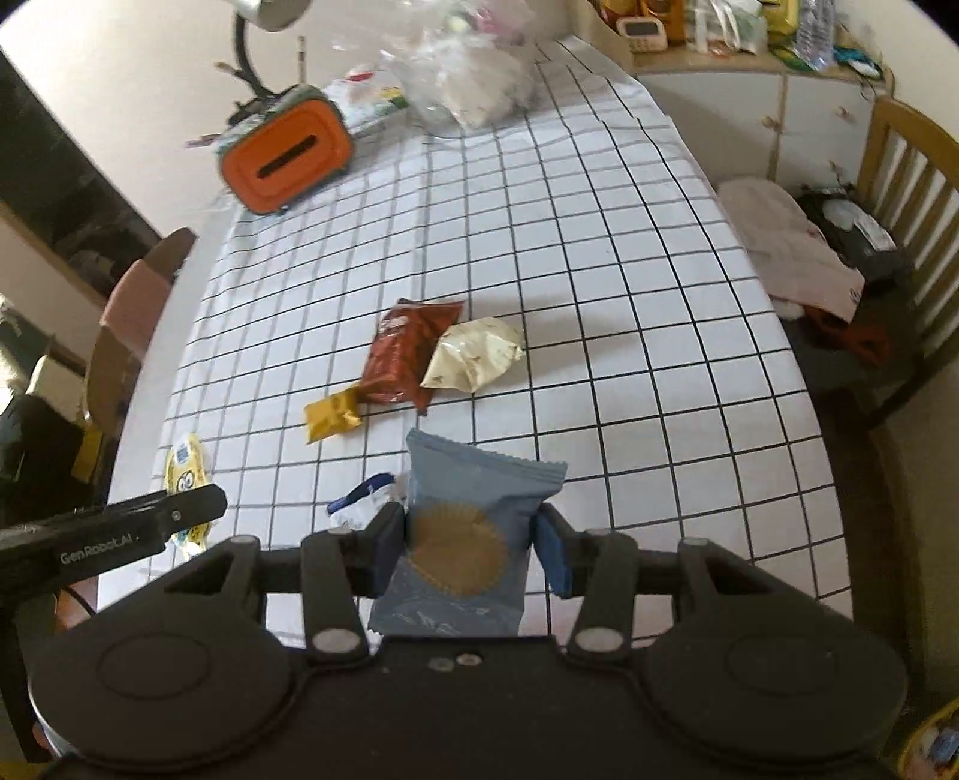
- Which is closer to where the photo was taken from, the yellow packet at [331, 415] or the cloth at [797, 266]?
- Pretty sure it's the yellow packet.
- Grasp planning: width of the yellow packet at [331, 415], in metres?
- About 0.032 metres, judging by the image.
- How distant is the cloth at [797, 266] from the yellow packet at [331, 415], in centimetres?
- That's roughly 74.4 centimetres.
